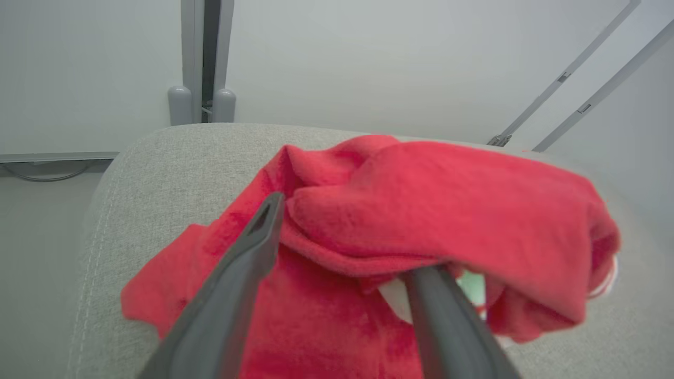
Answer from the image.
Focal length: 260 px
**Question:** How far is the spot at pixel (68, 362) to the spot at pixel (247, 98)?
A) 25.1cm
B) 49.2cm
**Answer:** B

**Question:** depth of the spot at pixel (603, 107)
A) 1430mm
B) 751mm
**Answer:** B

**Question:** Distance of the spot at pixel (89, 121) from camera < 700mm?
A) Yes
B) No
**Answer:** A

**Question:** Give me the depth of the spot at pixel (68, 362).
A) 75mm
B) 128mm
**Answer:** B

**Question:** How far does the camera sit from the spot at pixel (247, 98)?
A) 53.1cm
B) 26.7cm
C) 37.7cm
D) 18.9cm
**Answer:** A

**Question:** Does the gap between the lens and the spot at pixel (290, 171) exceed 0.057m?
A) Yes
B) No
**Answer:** A

